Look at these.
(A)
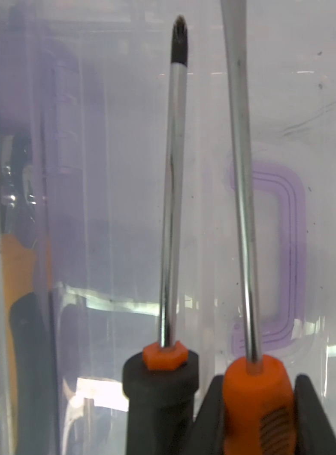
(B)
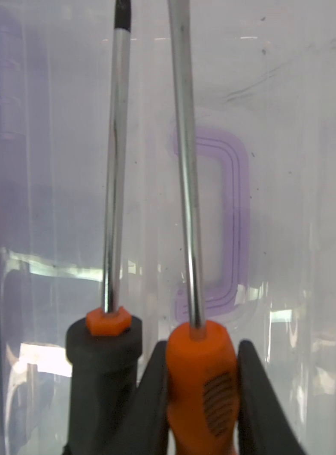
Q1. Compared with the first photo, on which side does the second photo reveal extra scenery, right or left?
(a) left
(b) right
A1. (b) right

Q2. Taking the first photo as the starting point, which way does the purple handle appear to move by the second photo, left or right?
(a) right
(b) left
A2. (b) left

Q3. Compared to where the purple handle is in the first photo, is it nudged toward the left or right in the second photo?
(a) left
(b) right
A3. (a) left

